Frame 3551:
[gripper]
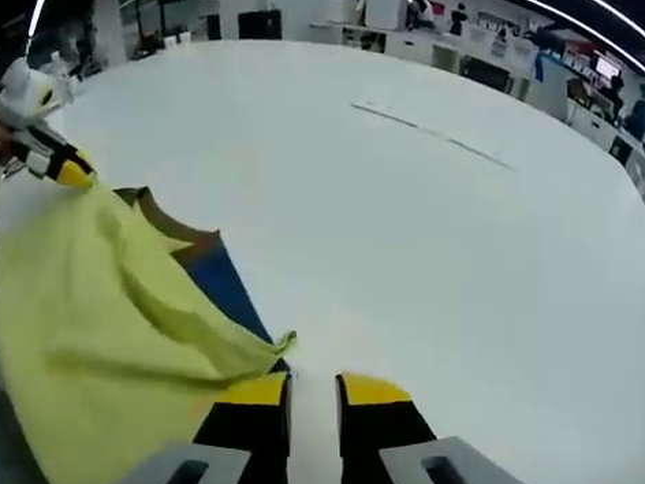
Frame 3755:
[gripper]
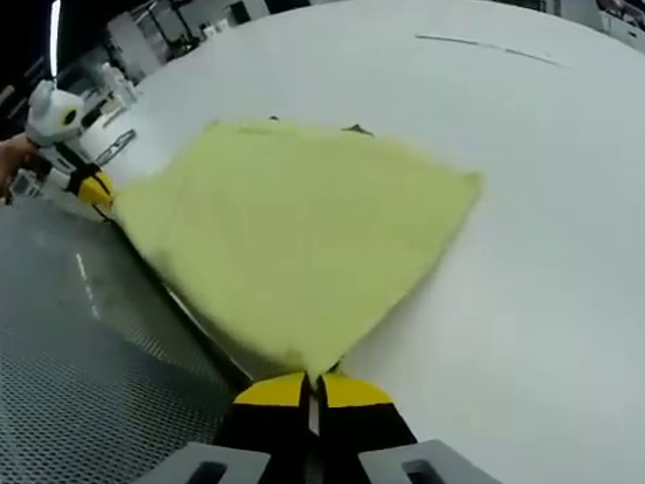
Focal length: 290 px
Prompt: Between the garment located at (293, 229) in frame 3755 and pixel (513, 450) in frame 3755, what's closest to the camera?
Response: pixel (513, 450) in frame 3755

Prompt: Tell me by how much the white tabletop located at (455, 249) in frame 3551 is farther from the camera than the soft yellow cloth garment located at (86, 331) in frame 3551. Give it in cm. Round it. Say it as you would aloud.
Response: eight centimetres

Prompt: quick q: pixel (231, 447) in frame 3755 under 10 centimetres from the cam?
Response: yes

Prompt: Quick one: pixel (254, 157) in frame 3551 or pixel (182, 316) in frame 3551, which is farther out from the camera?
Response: pixel (254, 157) in frame 3551

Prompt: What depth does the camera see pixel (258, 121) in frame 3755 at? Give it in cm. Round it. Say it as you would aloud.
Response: thirty-four centimetres

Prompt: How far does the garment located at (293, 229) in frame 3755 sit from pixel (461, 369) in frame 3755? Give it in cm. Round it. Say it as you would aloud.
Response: fifteen centimetres

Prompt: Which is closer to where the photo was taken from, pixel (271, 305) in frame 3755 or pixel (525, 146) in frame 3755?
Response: pixel (271, 305) in frame 3755

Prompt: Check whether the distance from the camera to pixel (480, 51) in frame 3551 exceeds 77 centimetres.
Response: yes

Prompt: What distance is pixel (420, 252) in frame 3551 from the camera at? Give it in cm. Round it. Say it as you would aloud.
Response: twenty-three centimetres

